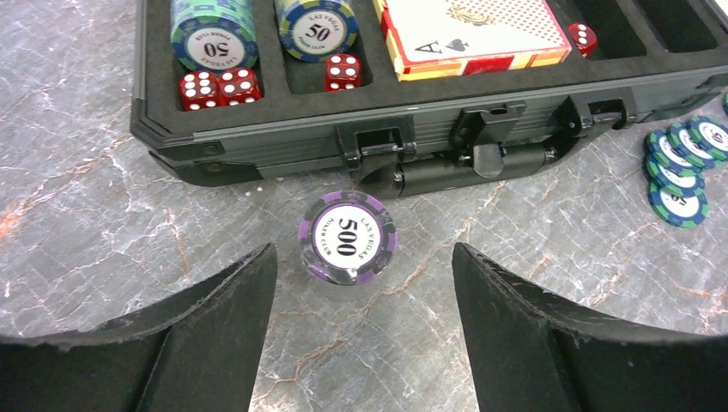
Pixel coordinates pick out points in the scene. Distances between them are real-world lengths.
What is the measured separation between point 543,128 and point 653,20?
0.126 meters

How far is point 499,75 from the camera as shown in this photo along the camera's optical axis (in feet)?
0.608

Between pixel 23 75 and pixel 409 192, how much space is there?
0.252 metres

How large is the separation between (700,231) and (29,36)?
45.9cm

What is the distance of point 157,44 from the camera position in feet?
0.578

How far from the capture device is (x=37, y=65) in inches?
9.23

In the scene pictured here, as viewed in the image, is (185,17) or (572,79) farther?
(572,79)

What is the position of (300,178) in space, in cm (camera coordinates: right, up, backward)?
(-4.2, 1.8, -22.6)

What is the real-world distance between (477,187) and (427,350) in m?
0.104

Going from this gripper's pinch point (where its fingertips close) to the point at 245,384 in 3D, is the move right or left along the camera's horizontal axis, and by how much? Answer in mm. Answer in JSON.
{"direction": "left", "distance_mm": 35}

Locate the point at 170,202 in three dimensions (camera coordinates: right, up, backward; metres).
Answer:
(-0.115, 0.003, -0.213)

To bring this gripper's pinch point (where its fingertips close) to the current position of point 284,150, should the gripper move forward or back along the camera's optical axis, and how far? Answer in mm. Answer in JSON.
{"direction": "forward", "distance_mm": 31}

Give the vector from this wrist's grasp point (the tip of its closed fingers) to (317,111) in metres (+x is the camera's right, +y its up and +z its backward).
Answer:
(-0.022, 0.062, -0.019)

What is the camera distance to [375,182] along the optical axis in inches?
7.77

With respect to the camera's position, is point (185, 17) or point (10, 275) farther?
point (10, 275)

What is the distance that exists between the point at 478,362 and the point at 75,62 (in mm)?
293

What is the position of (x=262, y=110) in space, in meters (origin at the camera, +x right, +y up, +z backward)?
(-0.048, 0.044, -0.167)

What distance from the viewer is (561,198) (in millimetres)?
240

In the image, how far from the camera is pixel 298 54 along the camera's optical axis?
0.197 meters

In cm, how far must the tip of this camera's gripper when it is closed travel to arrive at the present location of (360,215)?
1.6

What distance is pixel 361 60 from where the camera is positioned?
7.48 inches

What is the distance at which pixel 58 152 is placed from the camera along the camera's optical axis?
0.711 ft

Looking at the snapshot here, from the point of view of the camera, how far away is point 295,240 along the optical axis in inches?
8.40

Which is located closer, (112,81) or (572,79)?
(572,79)

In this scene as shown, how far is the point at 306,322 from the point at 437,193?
10.9 centimetres

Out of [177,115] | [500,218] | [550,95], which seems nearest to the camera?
[177,115]

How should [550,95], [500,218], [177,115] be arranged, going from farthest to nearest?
[500,218] → [550,95] → [177,115]
